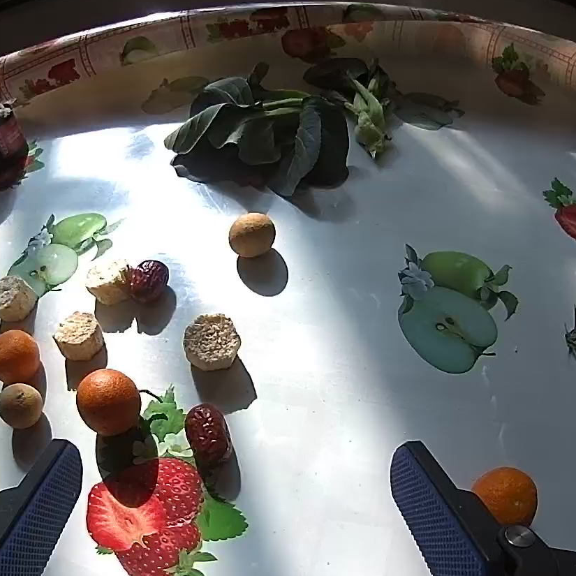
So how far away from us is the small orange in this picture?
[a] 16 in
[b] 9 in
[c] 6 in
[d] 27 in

c

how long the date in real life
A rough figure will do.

1 in

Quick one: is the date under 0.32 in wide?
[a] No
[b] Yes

a

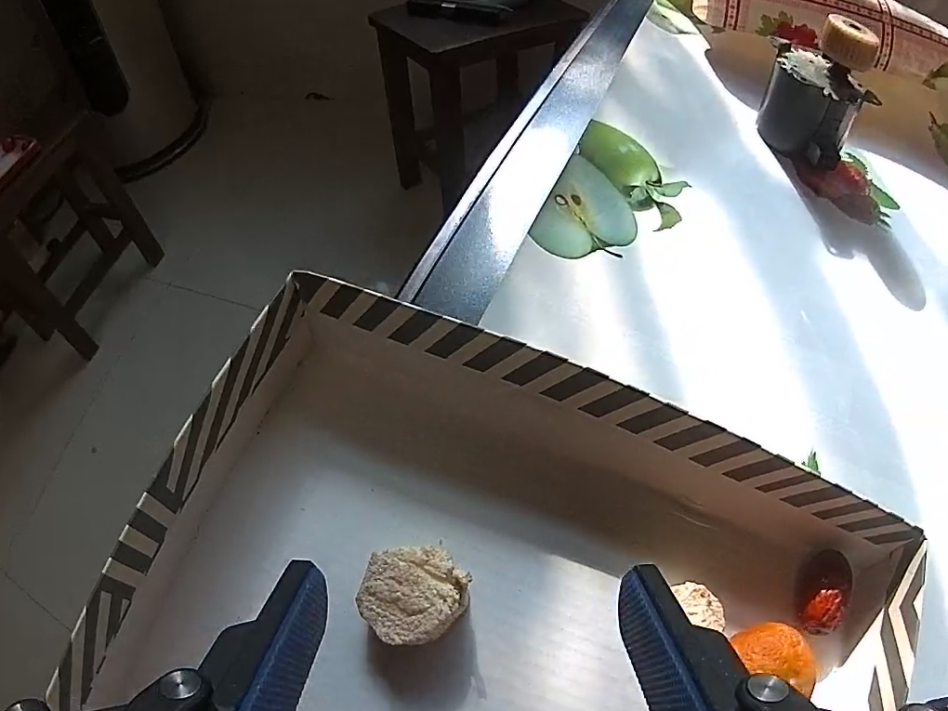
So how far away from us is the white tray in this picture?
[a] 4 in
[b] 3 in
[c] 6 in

c

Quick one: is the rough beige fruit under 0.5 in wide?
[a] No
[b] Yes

a

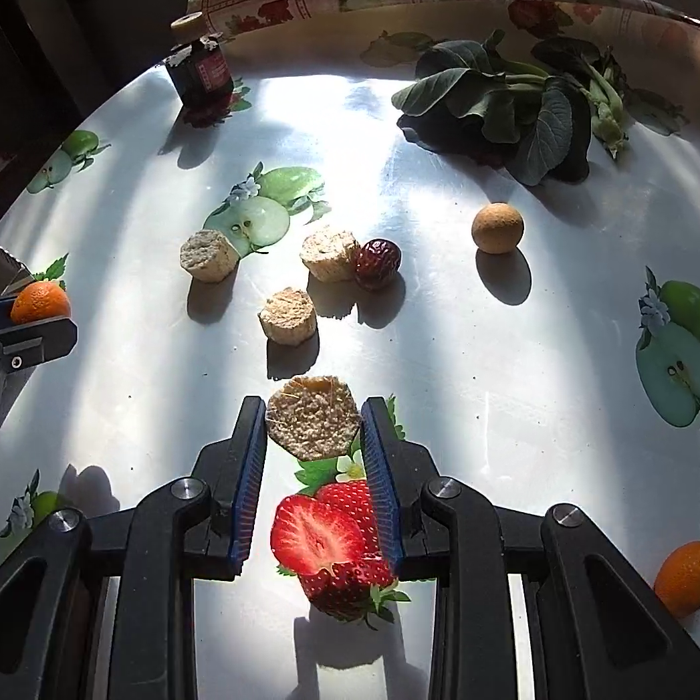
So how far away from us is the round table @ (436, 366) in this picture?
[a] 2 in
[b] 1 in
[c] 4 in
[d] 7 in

d

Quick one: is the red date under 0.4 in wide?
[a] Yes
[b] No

b

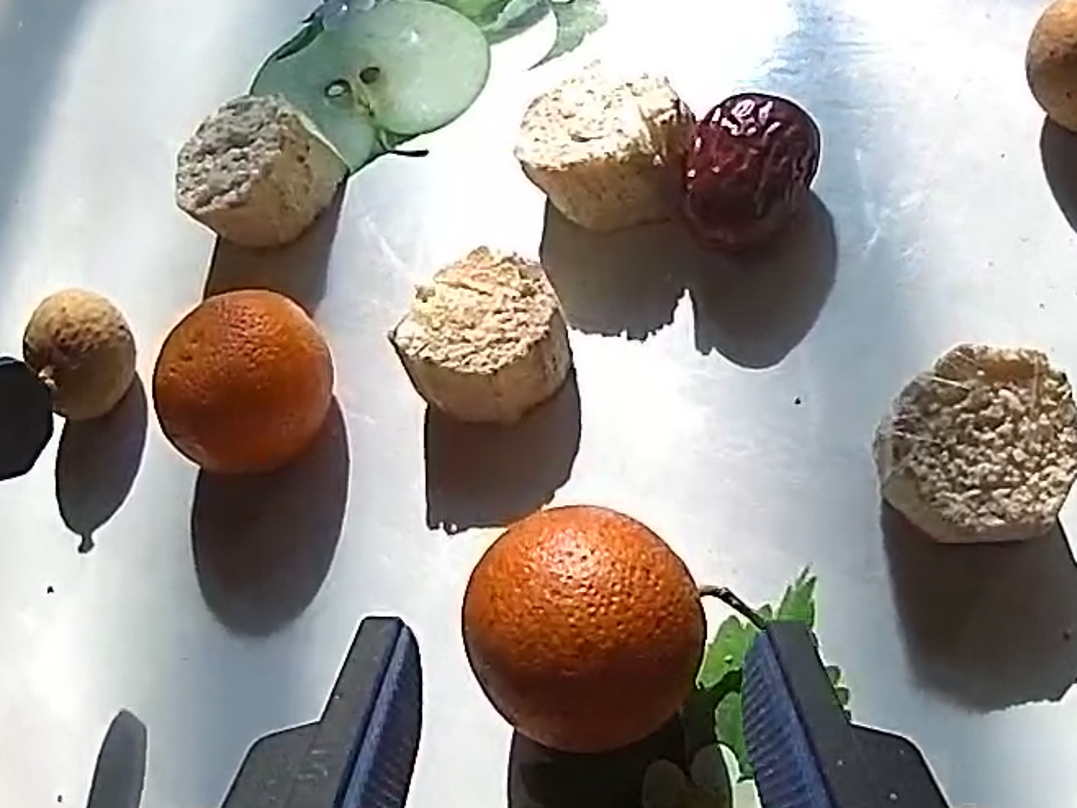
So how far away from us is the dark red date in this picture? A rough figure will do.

6 in

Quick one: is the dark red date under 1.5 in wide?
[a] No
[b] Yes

b

